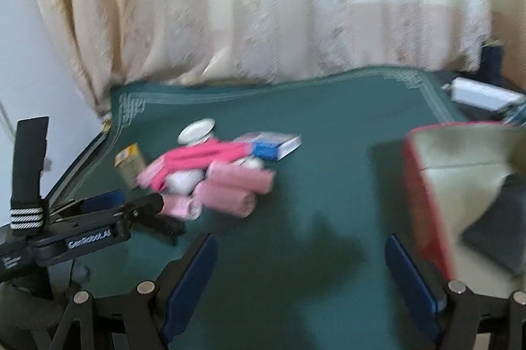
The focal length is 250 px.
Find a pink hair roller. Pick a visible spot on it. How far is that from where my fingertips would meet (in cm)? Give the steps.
Where the fingertips would meet: at (302, 237), depth ≈ 12.9 cm
Pink hair roller: at (235, 202), depth ≈ 25.0 cm
Forward = object depth − fingertip depth = 25.0 − 12.9 = 12.1 cm
Right of the fingertips ≈ -6.7 cm
Down from the fingertips ≈ -0.1 cm
Straight-line distance = √(forward² + right² + down²) = √(12.1² + (-6.7)² + (-0.1)²) = 13.8 cm
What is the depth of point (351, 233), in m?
0.22
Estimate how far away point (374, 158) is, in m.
0.30
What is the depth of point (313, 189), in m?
0.28
